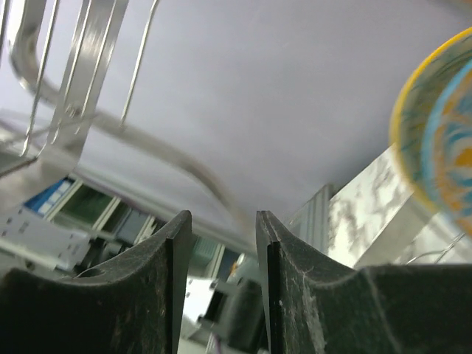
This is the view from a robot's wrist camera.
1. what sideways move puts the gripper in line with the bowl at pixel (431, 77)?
right by 12 cm
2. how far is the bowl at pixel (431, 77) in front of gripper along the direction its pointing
7 cm
